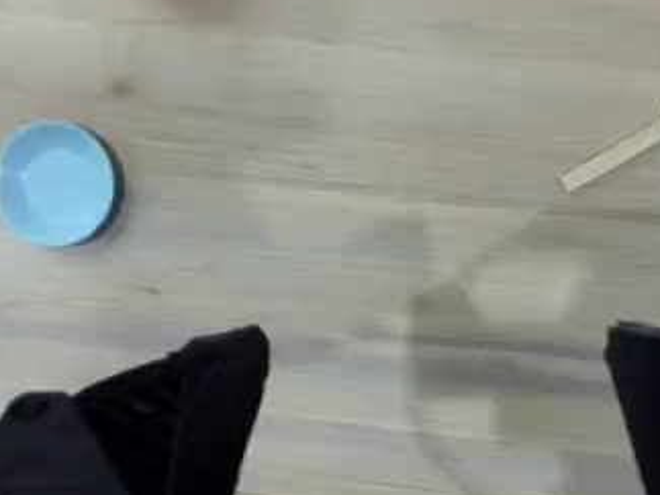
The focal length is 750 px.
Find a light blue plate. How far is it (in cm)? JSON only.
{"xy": [52, 172], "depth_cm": 47.5}
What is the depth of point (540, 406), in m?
0.471
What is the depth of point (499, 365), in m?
0.471
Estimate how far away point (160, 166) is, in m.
0.476
